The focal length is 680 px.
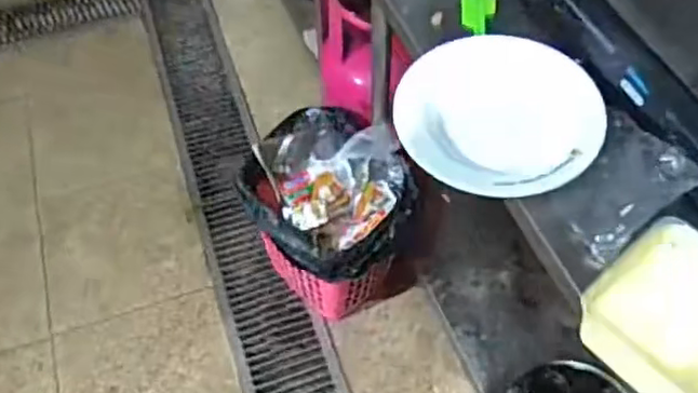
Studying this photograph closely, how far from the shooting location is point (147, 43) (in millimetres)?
2159

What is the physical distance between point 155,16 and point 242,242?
910 millimetres

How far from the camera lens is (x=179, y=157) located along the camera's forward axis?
1.915m

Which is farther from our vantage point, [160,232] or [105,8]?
[105,8]

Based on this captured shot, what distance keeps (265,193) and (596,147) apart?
0.737m

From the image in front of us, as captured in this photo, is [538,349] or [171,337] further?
[171,337]

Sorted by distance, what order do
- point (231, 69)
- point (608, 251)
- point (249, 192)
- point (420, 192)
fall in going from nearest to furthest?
1. point (608, 251)
2. point (249, 192)
3. point (420, 192)
4. point (231, 69)

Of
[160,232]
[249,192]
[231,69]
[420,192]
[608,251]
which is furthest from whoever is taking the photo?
[231,69]

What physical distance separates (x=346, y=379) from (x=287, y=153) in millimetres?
539

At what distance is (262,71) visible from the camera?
2176 mm

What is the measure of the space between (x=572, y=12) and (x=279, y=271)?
96.8 centimetres

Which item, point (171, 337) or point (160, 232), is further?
point (160, 232)

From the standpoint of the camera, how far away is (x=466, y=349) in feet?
4.679

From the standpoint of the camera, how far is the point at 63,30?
224.5cm

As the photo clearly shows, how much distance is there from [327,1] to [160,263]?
2.522 ft

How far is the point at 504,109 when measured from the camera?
0.814 meters

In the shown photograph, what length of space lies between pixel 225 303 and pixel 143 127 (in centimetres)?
64.2

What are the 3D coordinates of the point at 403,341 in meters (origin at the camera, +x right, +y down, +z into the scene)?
(0.126, 0.335, 1.569)

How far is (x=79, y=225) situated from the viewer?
179.7cm

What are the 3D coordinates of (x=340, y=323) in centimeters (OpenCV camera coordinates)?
(-1.9, 29.8, 159.5)

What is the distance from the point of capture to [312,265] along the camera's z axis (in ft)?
4.342

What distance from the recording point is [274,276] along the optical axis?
168.7cm

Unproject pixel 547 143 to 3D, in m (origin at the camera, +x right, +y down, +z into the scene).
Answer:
(0.229, -0.062, 0.784)
